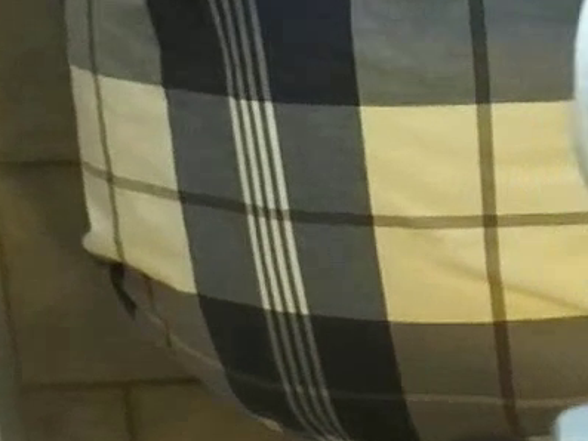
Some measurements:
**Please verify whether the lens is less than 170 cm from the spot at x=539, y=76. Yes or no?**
Yes

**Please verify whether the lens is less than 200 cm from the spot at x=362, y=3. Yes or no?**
Yes

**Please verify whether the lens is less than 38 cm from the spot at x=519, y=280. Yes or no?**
No

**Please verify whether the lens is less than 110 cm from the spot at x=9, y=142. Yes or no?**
No

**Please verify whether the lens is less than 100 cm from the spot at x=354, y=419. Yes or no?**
Yes

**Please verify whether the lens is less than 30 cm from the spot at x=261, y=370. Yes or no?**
No

